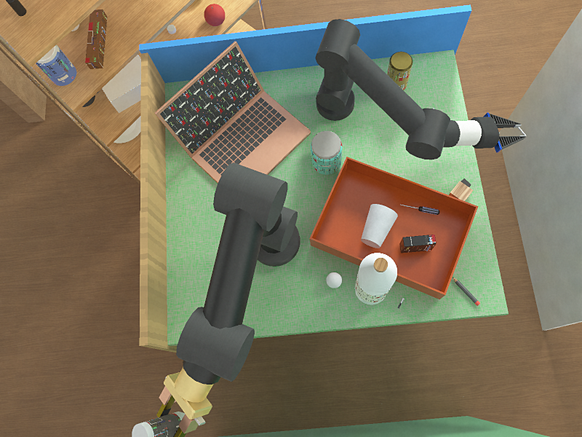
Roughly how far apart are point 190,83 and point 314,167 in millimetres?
423

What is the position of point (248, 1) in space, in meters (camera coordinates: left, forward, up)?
(0.161, 1.975, 0.823)

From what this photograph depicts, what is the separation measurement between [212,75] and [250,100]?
16.6cm

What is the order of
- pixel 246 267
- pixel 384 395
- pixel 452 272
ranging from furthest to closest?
1. pixel 384 395
2. pixel 452 272
3. pixel 246 267

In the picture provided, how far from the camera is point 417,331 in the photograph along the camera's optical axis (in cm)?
206.3

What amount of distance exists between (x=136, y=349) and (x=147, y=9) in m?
1.298

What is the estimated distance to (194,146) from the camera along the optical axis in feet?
5.113

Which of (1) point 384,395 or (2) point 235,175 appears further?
(1) point 384,395

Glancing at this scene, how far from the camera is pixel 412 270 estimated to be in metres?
1.430

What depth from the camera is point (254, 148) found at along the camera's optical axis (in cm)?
156.5

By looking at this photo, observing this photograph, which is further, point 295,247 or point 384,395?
point 384,395

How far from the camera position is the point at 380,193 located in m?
1.503

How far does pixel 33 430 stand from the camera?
6.766 feet

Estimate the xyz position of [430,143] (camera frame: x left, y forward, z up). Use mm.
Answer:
(-337, 1259, 182)

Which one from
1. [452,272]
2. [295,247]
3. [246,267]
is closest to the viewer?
[246,267]

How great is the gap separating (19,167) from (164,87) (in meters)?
1.154

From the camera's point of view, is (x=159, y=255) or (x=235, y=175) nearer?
(x=235, y=175)

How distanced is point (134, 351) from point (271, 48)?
1328 millimetres

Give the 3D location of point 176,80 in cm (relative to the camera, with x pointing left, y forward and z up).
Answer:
(36.6, 166.3, 44.0)

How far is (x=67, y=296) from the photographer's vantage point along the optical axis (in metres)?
2.214

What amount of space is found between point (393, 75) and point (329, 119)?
0.226 meters

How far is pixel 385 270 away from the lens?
114.6cm

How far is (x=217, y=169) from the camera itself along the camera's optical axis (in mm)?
1555
